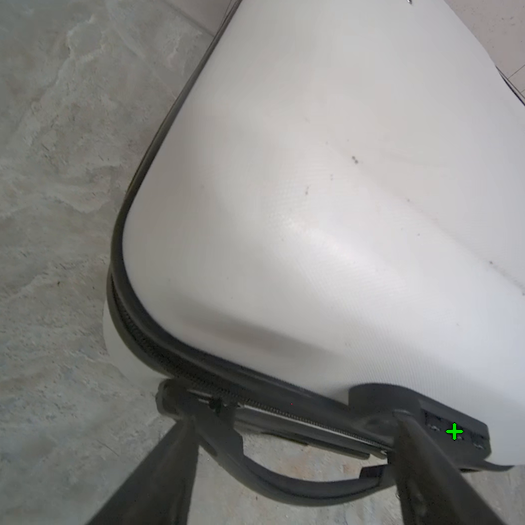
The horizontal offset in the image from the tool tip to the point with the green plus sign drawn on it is 6.4 cm to the right.
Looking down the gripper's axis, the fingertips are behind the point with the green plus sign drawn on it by 2.5 cm.
